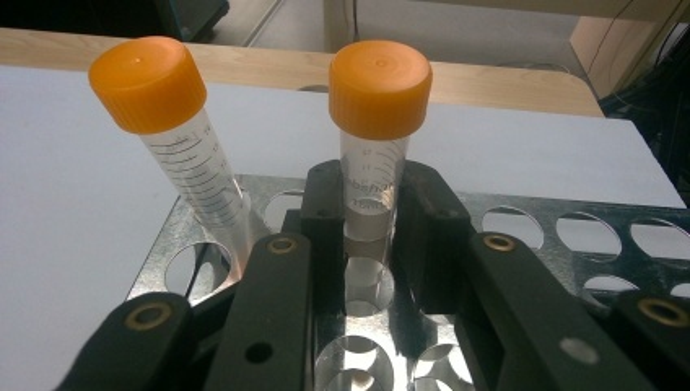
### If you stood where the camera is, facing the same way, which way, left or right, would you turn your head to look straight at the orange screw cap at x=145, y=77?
left

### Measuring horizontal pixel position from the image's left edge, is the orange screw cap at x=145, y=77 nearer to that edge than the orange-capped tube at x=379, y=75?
yes

